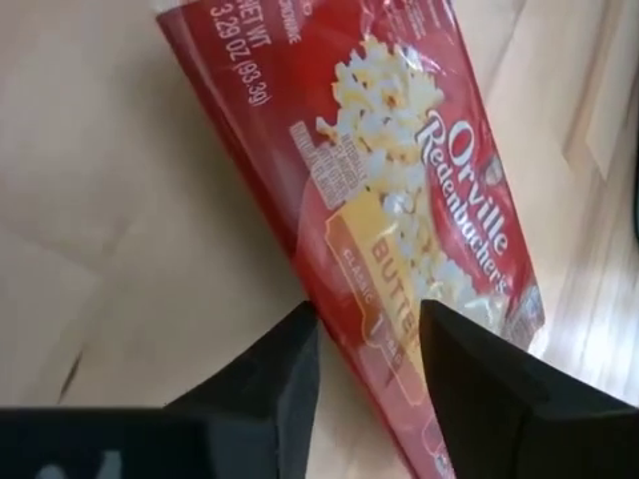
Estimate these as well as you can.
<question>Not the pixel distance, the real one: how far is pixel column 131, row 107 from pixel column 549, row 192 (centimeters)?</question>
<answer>Roughly 20.0 centimeters.</answer>
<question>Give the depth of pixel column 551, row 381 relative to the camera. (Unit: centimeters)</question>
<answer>Pixel column 551, row 381 sits about 6.3 centimeters away.</answer>
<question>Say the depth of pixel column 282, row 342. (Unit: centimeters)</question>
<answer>It's 7.9 centimeters away.</answer>
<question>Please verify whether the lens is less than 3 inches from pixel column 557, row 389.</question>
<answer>yes</answer>
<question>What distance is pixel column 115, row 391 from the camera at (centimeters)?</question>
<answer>The depth is 9.0 centimeters.</answer>
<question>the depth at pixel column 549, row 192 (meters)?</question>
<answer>It's 0.215 meters away.</answer>
